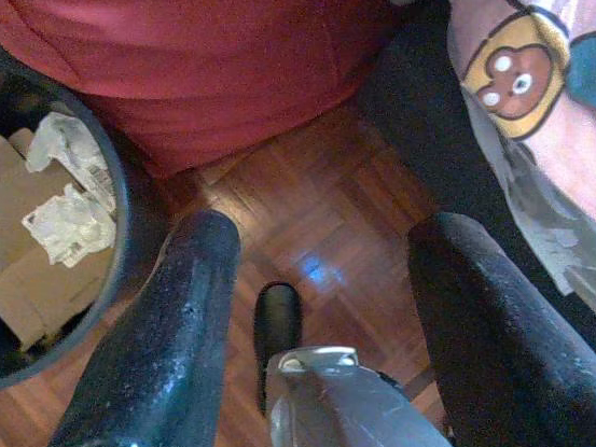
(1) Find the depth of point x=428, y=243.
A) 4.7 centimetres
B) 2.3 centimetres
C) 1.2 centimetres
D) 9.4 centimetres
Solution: D
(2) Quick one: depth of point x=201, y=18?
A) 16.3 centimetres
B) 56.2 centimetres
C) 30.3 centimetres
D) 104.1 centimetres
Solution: C
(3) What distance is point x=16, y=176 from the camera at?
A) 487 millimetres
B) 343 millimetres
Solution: A
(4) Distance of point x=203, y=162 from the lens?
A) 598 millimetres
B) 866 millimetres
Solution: A
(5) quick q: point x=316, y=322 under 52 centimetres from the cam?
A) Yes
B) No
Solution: B
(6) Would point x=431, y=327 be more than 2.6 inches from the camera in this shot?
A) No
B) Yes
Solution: B
